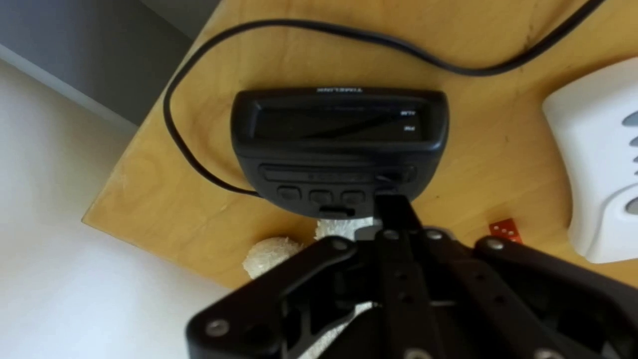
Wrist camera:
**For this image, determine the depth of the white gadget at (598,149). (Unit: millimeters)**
159

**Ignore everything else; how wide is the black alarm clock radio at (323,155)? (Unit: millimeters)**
65

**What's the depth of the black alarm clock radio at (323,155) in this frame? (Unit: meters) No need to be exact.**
0.16

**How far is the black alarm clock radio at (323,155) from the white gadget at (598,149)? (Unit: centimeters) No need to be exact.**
12

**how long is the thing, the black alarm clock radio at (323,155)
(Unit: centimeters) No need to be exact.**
9

